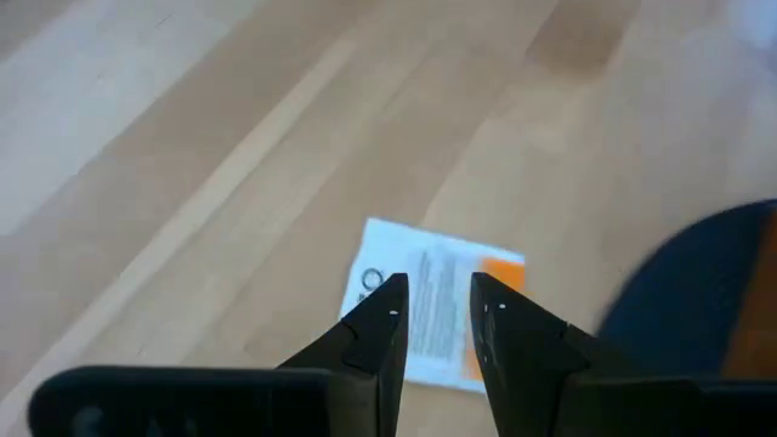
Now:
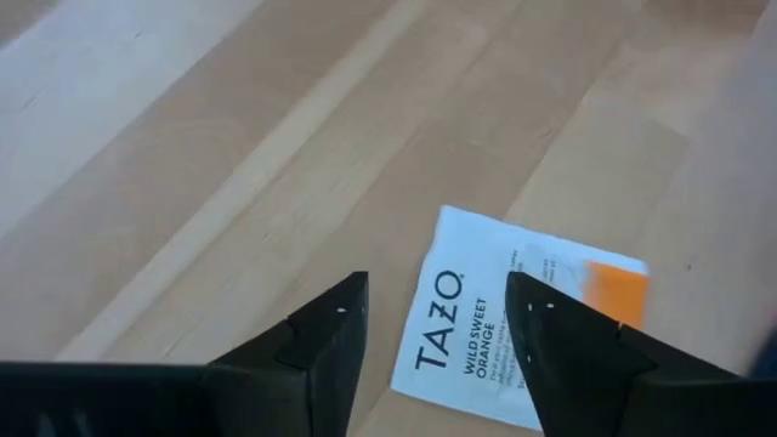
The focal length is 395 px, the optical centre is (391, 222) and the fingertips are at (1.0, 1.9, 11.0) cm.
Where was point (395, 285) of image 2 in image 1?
[328, 283]
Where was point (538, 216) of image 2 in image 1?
[442, 223]
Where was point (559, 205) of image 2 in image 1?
[459, 214]
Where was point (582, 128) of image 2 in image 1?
[477, 152]
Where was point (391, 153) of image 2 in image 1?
[324, 177]
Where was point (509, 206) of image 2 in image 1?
[422, 216]
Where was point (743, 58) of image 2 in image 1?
[596, 96]
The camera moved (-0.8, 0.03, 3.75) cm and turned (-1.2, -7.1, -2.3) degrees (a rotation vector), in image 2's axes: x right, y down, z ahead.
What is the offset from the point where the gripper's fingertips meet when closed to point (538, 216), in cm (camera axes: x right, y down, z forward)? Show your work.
Match in image 1: (442, 223)
Lens distortion: small
Corrected for the turn = (442, 223) rotated by (1.2, 7.1, 2.3) degrees = (493, 218)
Disparity in x = 493 - 538 = -45 px
Pixels from centre = 493 - 391 = 102 px
Depth = (focal length · move right - pixels from centre · move ahead) / disparity = (395 · (-0.8) - 102 · 3.75) / (-45) = (-316 - 382.5) / (-45) = -698.5 / (-45) = 15.5 cm
Right of the camera = (x - centre x) · depth / focal length = (538 - 391) · 15.5 / 395 = 5.8 cm
Down from the camera = (y - centre y) · depth / focal length = (216 - 222) · 15.5 / 395 = -0.2 cm
From the fingertips = (right, down, depth) - fingertips = (5.8, -0.2, 15.5) - (1.0, 1.9, 11.0) = (4.8, -2.1, 4.5) cm
Between the fingers? no
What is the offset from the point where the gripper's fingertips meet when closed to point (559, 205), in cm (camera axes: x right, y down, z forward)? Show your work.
Match in image 1: (459, 214)
Lens distortion: small
Corrected for the turn = (459, 214) rotated by (1.2, 7.1, 2.3) degrees = (511, 209)
Disparity in x = 511 - 559 = -48 px
Pixels from centre = 511 - 391 = 120 px
Depth = (focal length · move right - pixels from centre · move ahead) / disparity = (395 · (-0.8) - 120 · 3.75) / (-48) = (-316 - 450) / (-48) = -766 / (-48) = 16.0 cm
Right of the camera = (x - centre x) · depth / focal length = (559 - 391) · 16.0 / 395 = 6.8 cm
Down from the camera = (y - centre y) · depth / focal length = (205 - 222) · 16.0 / 395 = -0.7 cm
From the fingertips = (right, down, depth) - fingertips = (6.8, -0.7, 16.0) - (1.0, 1.9, 11.0) = (5.8, -2.6, 5.0) cm
Between the fingers? no
